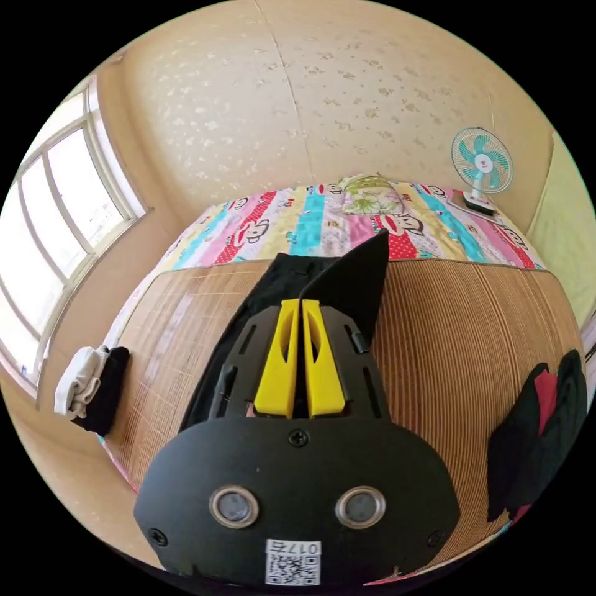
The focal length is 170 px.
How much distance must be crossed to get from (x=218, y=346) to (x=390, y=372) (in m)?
0.407

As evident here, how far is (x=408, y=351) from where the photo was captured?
0.318m

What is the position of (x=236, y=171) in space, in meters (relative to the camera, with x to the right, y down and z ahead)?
(-0.451, -0.946, 0.997)

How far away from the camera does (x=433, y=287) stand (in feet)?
1.275

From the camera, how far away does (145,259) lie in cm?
107.6

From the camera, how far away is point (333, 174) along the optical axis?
3.069 feet

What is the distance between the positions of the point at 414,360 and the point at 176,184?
188.7 centimetres

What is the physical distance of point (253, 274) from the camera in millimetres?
563

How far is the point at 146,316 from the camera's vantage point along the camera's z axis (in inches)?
23.15

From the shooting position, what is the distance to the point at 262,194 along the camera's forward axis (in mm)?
1082

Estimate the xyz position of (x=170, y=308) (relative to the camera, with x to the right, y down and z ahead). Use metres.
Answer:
(-0.498, 0.021, 0.570)

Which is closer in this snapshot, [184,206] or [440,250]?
[440,250]

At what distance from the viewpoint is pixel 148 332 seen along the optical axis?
1.723 feet

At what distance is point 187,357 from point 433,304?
67.2cm

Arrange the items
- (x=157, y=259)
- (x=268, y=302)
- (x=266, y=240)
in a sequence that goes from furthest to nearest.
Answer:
1. (x=157, y=259)
2. (x=266, y=240)
3. (x=268, y=302)

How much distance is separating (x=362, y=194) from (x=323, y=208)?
8.51 inches

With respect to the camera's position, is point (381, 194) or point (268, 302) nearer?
point (268, 302)

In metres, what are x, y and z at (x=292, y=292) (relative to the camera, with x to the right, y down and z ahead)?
(-0.016, -0.030, 0.461)

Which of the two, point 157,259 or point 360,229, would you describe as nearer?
point 360,229

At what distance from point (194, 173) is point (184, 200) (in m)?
0.290

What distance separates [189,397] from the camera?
34.8cm

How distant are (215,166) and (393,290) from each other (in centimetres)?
141.9

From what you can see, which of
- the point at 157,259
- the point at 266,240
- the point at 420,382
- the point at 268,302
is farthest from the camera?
the point at 157,259
